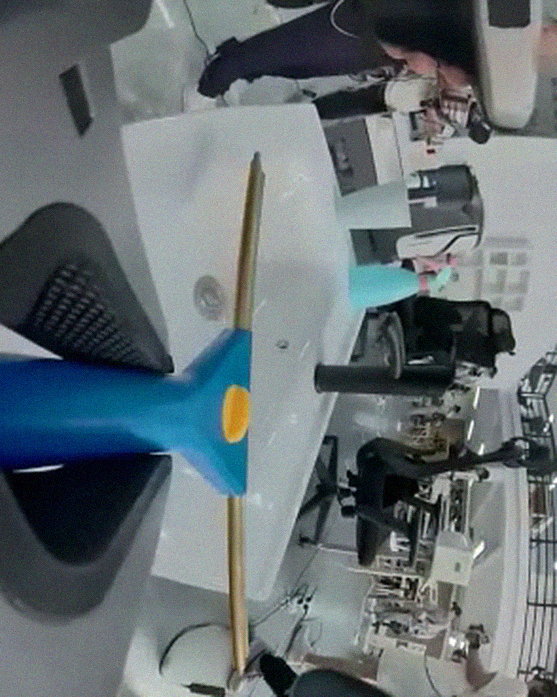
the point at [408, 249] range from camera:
2.79 m
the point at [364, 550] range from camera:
1.01 m
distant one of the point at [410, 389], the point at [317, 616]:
the point at [317, 616]
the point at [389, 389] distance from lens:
0.37 m
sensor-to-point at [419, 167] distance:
1.99 m
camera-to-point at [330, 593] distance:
1.90 m
